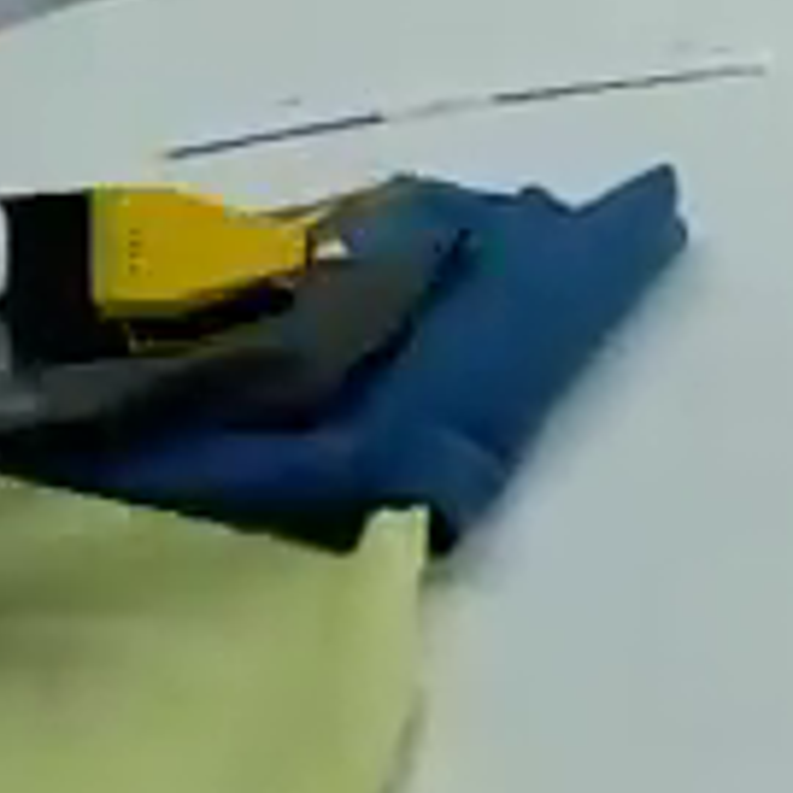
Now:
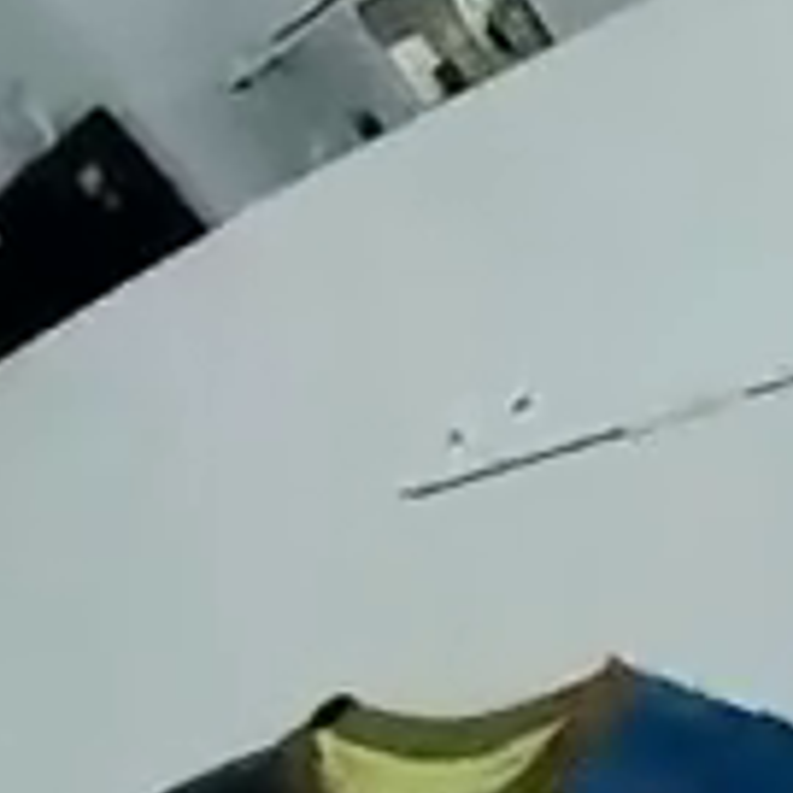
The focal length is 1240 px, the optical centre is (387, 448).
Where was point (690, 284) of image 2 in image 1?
[465, 47]
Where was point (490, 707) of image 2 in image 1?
hidden
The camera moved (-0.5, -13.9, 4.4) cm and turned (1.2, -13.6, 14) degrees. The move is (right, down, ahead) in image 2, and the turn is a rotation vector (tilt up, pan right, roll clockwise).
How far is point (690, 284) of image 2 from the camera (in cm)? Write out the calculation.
Same point in image 1: (465, 47)
Lens distortion: too large to triangulate
Depth by eye ≈ 54.5 cm
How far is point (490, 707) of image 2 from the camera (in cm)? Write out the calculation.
Same point in image 1: hidden, so can't triangulate
Depth by eye ≈ 40.5 cm
